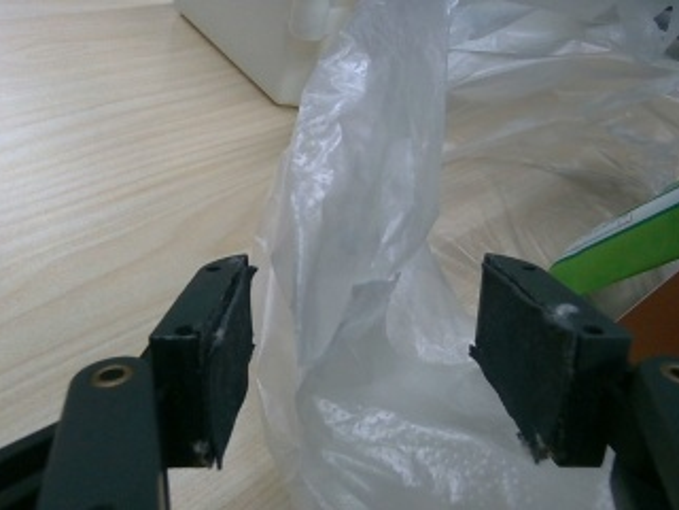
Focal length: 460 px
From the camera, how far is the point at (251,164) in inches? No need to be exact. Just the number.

10

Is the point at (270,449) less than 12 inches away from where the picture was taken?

Yes.

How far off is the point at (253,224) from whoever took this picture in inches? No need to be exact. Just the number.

9

